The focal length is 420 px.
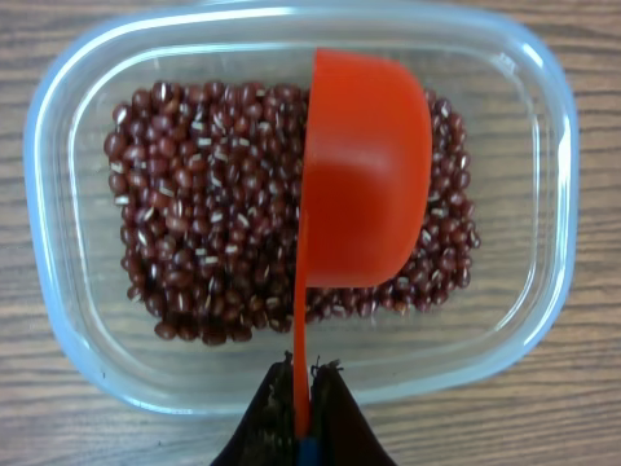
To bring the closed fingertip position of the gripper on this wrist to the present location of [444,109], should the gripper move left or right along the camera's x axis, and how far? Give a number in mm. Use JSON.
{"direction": "right", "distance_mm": 52}

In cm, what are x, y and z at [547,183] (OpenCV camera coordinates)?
(11.9, -2.5, 20.8)

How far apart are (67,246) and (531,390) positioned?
241mm

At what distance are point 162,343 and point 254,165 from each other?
0.10 metres

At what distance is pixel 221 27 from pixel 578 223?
0.20 metres

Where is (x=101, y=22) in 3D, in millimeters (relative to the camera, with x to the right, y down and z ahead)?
(-85, -86, 170)

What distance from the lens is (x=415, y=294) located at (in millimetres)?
168

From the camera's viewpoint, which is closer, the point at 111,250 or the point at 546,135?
the point at 111,250

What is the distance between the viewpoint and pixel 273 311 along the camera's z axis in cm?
15.8

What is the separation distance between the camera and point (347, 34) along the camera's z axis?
186 millimetres

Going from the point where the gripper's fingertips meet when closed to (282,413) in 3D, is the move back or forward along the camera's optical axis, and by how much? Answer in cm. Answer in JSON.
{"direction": "back", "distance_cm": 2.6}

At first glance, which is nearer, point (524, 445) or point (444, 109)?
point (444, 109)

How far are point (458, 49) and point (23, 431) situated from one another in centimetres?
26.4

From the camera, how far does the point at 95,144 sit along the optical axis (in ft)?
0.58

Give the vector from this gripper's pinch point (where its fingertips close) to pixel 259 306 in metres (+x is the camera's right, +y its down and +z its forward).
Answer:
(-0.019, -0.007, 0.062)

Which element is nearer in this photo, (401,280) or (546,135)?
(401,280)

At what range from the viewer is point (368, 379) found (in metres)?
0.21

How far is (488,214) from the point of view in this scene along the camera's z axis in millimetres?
206

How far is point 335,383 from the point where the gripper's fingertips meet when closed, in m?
0.02

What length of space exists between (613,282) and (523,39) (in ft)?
0.45

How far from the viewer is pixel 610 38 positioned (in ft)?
0.66

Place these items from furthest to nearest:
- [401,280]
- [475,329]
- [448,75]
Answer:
1. [475,329]
2. [448,75]
3. [401,280]

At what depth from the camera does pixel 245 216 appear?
0.492 feet

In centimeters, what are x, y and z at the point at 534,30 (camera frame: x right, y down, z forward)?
(10.6, -9.6, 19.6)

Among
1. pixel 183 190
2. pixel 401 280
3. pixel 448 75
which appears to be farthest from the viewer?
pixel 448 75

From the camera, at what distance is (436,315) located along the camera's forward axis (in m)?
0.21

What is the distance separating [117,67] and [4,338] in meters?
0.13
